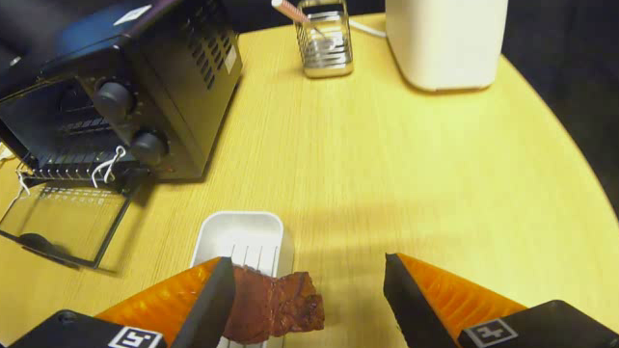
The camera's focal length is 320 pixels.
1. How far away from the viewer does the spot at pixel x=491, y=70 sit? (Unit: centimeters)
32.4
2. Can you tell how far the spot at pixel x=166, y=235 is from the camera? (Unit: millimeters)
296
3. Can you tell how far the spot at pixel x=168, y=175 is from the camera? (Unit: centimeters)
32.6
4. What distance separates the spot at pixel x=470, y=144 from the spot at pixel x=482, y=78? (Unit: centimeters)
11.0
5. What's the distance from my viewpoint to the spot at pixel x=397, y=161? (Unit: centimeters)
31.4
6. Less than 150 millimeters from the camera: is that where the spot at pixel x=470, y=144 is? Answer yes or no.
no
